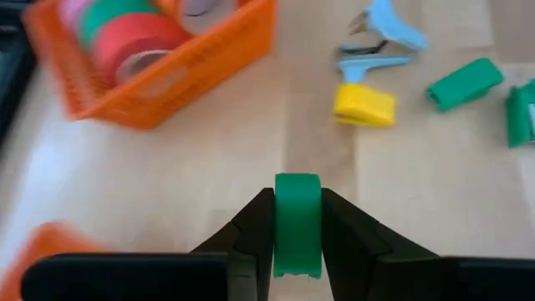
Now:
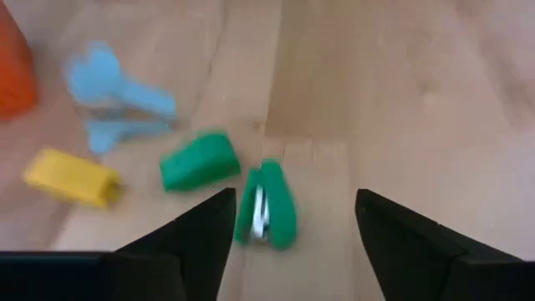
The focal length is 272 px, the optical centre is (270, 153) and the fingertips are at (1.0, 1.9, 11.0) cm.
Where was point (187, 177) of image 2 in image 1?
[467, 97]
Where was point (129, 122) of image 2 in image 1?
[378, 58]
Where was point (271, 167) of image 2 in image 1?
out of view
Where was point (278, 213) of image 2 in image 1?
out of view
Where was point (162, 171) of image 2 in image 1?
[431, 94]
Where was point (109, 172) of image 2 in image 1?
[394, 99]
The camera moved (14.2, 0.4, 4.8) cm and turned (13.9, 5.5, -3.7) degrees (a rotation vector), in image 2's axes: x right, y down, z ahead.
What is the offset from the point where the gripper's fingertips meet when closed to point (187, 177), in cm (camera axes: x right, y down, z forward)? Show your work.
In image 1: (467, 97)
Lens distortion: small
Corrected for the turn = (467, 97) rotated by (-13.9, -5.5, 3.7) degrees = (428, 176)
Parallax in x = 428 − 187 = 241 px
Pixels from centre = 428 − 270 = 158 px
Depth = (focal length × move right − pixels from centre × move ahead) ÷ parallax = (272 × 14.2 − 158 × 4.8) ÷ 241 = (3862.4 − 758.4) ÷ 241 = 3104 ÷ 241 = 12.9 cm
Right of the camera = (x − centre x) × depth ÷ focal length = (187 − 270) × 12.9 ÷ 272 = -3.9 cm
Down from the camera = (y − centre y) × depth ÷ focal length = (177 − 153) × 12.9 ÷ 272 = 1.1 cm
Offset = (right, down, depth) − fingertips = (-3.9, 1.1, 12.9) − (1.0, 1.9, 11.0) = (-4.9, -0.8, 1.9) cm
Between the fingers? no
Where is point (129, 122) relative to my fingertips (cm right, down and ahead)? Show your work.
In image 1: (378, 58)
Lens distortion: small
Corrected for the turn = (378, 58) rotated by (-13.9, -5.5, 3.7) degrees = (348, 135)
Parallax in x = 348 − 129 = 219 px
Pixels from centre = 348 − 270 = 78 px
Depth = (focal length × move right − pixels from centre × move ahead) ÷ parallax = (272 × 14.2 − 78 × 4.8) ÷ 219 = (3862.4 − 374.4) ÷ 219 = 3488 ÷ 219 = 15.9 cm
Right of the camera = (x − centre x) × depth ÷ focal length = (129 − 270) × 15.9 ÷ 272 = -8.2 cm
Down from the camera = (y − centre y) × depth ÷ focal length = (122 − 153) × 15.9 ÷ 272 = -1.8 cm
Offset = (right, down, depth) − fingertips = (-8.2, -1.8, 15.9) − (1.0, 1.9, 11.0) = (-9.2, -3.7, 4.9) cm
Between the fingers? no
